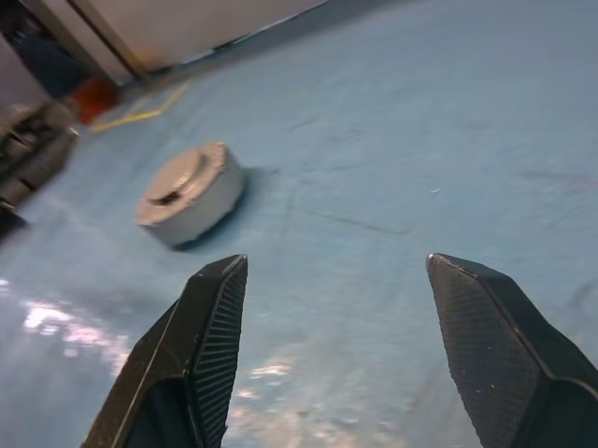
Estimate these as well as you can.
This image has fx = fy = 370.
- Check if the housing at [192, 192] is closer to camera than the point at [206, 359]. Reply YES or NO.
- NO
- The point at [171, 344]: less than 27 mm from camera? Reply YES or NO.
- NO
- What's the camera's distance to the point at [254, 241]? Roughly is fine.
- Approx. 269 mm
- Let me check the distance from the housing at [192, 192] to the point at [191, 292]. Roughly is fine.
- Approx. 209 mm
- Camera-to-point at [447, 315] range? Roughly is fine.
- Approx. 93 mm
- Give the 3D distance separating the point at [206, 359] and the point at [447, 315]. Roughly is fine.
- Approx. 60 mm
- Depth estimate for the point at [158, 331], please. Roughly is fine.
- Approx. 68 mm
